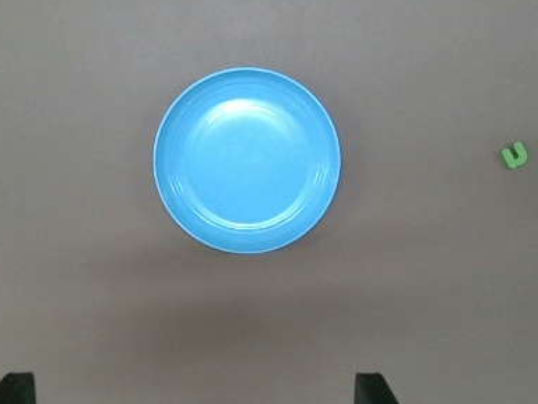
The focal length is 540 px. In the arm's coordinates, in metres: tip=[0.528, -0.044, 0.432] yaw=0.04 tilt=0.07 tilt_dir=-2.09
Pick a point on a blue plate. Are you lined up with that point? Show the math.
Blue plate: pixel (246, 160)
Spot straight below the gripper: (236, 178)
Offset right in the image ≈ 0.012 m
Offset up in the image ≈ 0.020 m
Image right, in the arm's axes = (cos(yaw), sin(yaw)) = (cos(0.04), sin(0.04)) = (0.999, 0.040)
Image up, in the arm's axes = (-sin(yaw), cos(yaw)) = (-0.040, 0.999)
Move = offset right × image right + offset up × image up = 0.012 × (0.999, 0.040) + 0.020 × (-0.040, 0.999) = (0.011, 0.020) m
Target = tip + move = (0.528, -0.044) + (0.011, 0.020) = (0.539, -0.024) m
Distance to move = √(0.011² + 0.020²) = 0.023 m
Lined up (within 0.02 m)? 0.023 ≥ 0.02, so no
